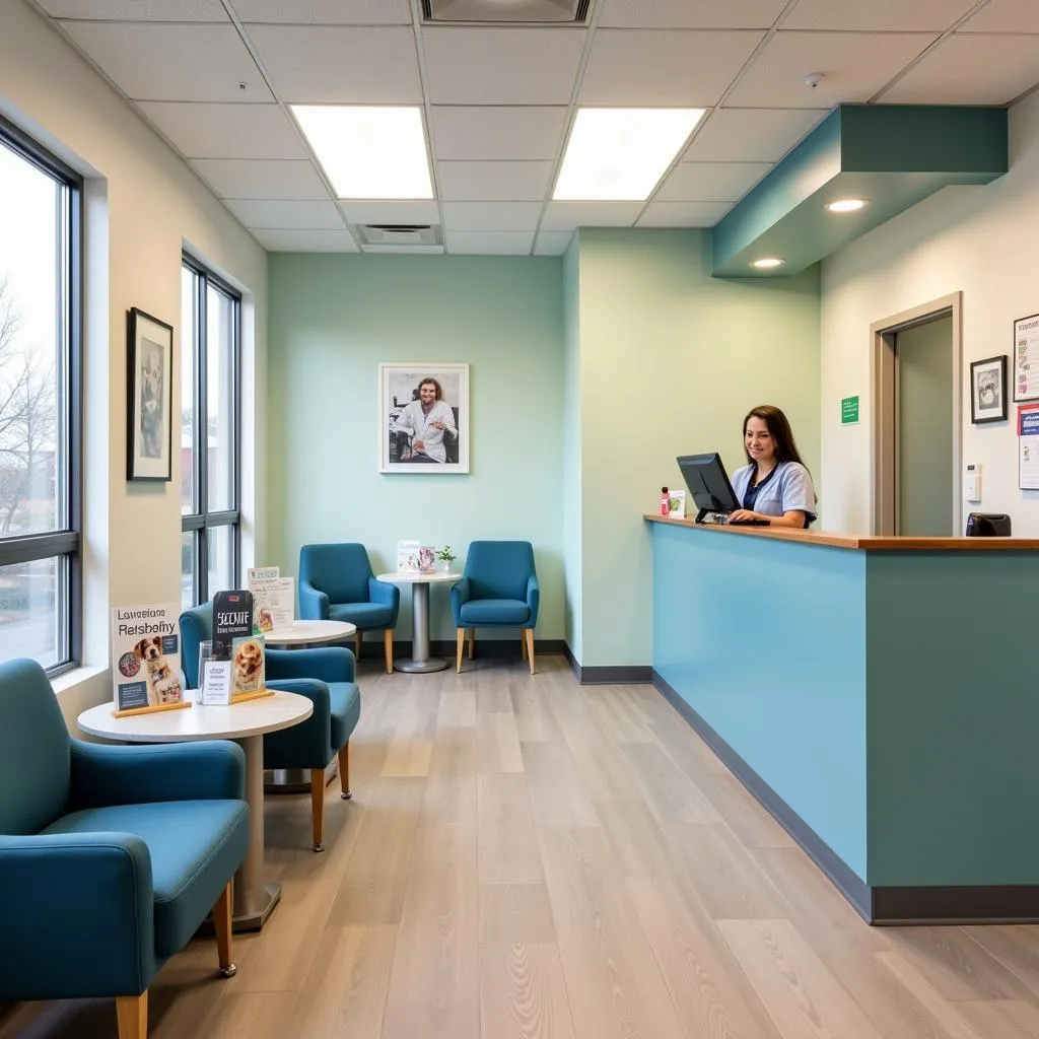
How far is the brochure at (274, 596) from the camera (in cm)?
361.1
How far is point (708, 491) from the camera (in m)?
3.812
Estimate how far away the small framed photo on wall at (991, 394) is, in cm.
349.0
